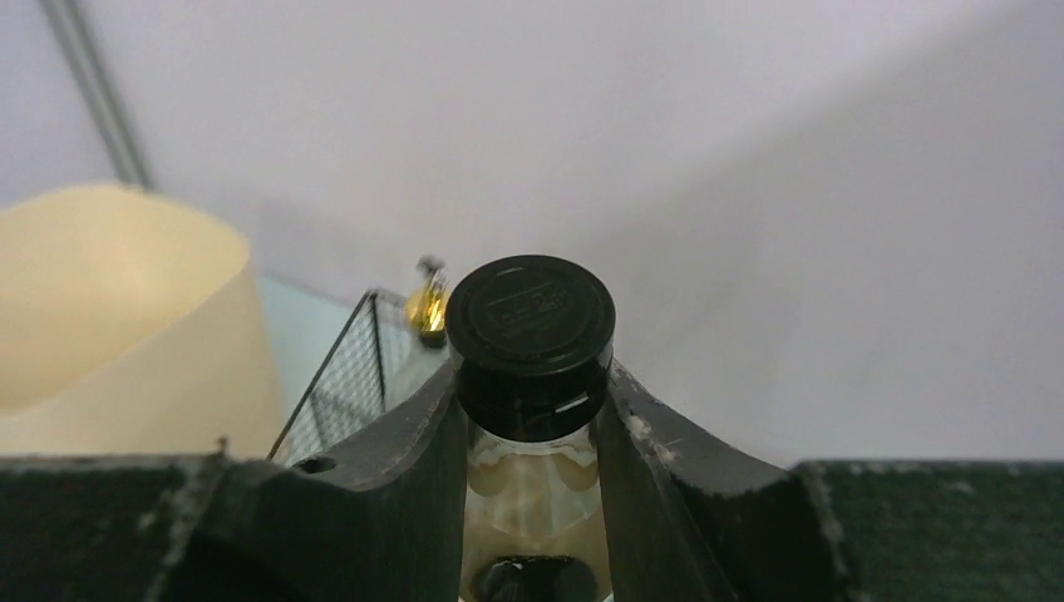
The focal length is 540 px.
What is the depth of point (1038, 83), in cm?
35.2
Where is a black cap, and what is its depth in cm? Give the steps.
Position in the image: (530, 319)
Edges: (529, 256), (529, 440)
Apparent size = 440 - 256 = 184 px
Real size ≈ 3.7 cm
Depth = focal length * real size / apparent size = 540 * 3.7 / 184 = 10.9 cm
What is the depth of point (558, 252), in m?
0.570
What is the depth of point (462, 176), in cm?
55.7
